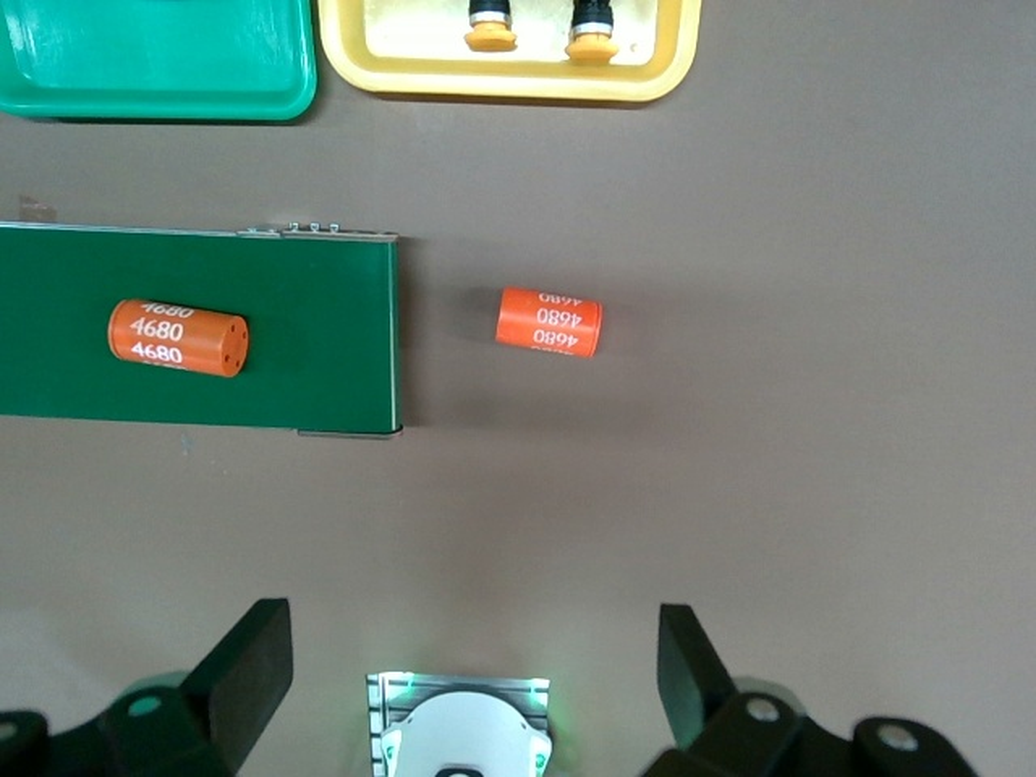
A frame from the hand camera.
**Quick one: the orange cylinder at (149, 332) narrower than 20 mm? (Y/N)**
N

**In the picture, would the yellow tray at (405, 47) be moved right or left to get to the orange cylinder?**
Left

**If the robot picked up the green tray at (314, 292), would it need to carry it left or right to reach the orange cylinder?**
Left

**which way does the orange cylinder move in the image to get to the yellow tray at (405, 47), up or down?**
Up

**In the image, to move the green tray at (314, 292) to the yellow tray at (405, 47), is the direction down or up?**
Up

